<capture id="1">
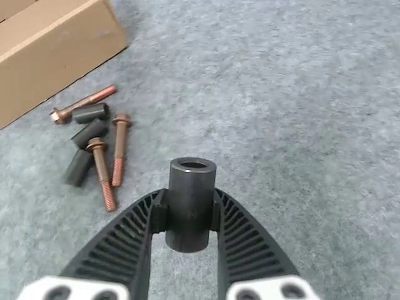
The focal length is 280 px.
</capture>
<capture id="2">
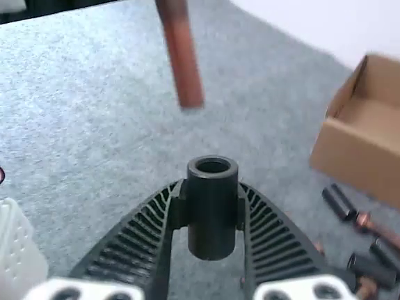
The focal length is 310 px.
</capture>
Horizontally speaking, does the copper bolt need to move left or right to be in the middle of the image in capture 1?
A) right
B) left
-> A) right
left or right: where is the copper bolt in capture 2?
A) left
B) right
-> B) right
